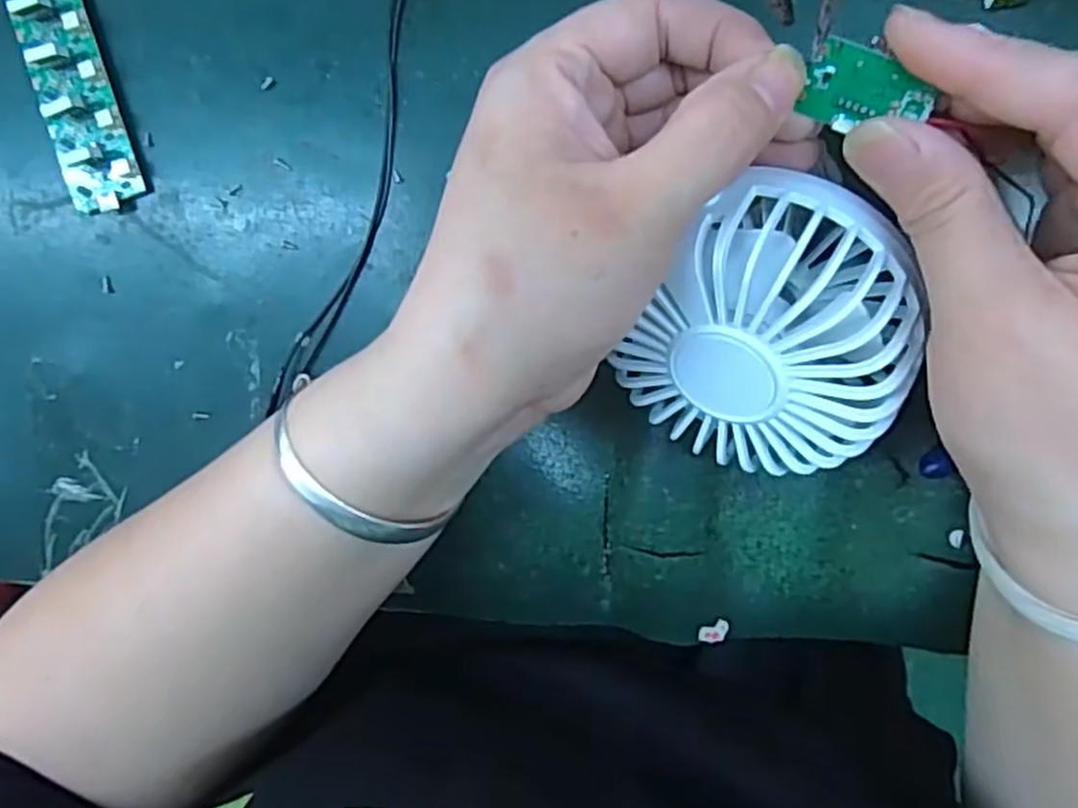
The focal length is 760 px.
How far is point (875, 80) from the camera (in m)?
0.186
